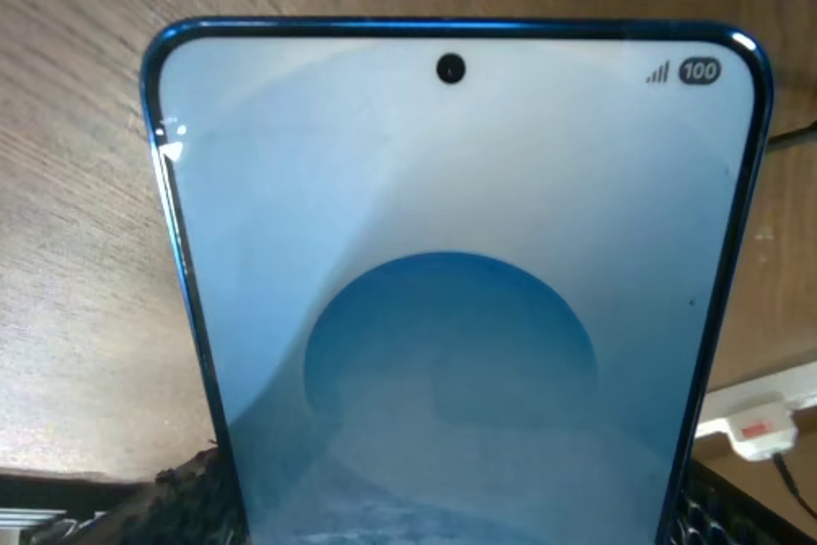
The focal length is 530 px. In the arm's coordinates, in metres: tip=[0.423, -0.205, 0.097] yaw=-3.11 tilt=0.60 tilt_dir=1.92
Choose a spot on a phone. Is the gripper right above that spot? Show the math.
Phone: pixel (455, 186)
Going straight down, the gripper lands at: (457, 482)
Offset right in the image ≈ 0.006 m
Offset up in the image ≈ 0.048 m
Image right, in the arm's axes = (cos(yaw), sin(yaw)) = (cos(-3.11), sin(-3.11)) = (-1.000, -0.032)
Image up, in the arm's axes = (-sin(yaw), cos(yaw)) = (0.032, -1.000)
Move = offset right × image right + offset up × image up = 0.006 × (-1.000, -0.032) + 0.048 × (0.032, -1.000) = (-0.004, -0.048) m
Goal = tip + move = (0.423, -0.205) + (-0.004, -0.048) = (0.419, -0.253) m
Length of the move = √((-0.004)² + (-0.048)²) = 0.048 m
Lined up (within 0.02 m)? 0.048 ≥ 0.02, so no
